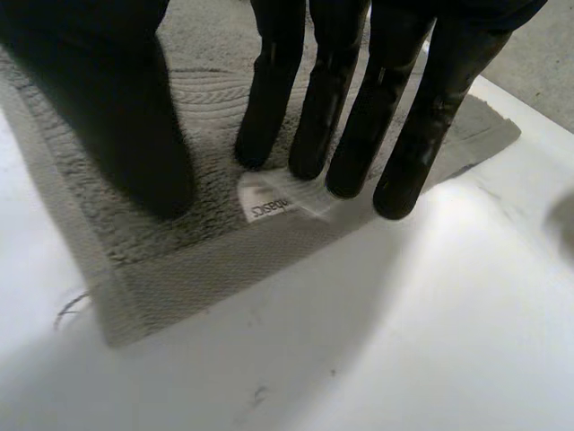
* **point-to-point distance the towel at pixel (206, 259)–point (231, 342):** 28 mm
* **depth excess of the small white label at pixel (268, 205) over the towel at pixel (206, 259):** 30 mm
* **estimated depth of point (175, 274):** 107 mm
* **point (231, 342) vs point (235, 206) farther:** point (235, 206)
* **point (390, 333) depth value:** 123 mm
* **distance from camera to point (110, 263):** 102 mm
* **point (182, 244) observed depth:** 115 mm
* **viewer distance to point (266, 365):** 99 mm
